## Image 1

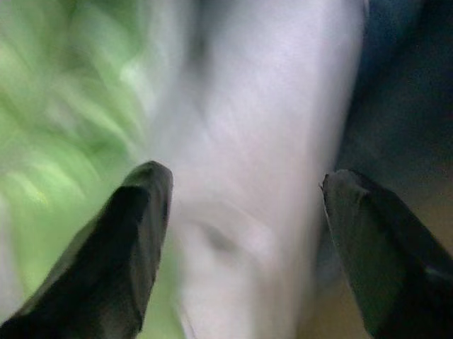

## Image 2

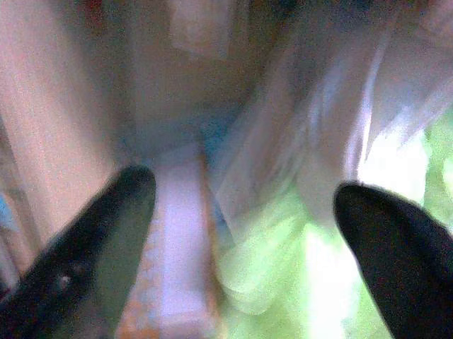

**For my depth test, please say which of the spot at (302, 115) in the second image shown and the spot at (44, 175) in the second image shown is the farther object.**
spot at (44, 175) in the second image shown

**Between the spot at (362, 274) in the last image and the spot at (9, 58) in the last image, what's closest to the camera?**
spot at (362, 274) in the last image

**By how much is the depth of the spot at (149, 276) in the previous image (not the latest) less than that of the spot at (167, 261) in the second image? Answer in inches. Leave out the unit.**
14.9

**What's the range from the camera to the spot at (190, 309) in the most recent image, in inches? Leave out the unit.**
16.5

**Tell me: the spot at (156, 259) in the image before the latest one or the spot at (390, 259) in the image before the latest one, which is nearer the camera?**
spot at (390, 259) in the image before the latest one

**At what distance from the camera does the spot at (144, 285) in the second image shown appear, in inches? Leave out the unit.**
17.5

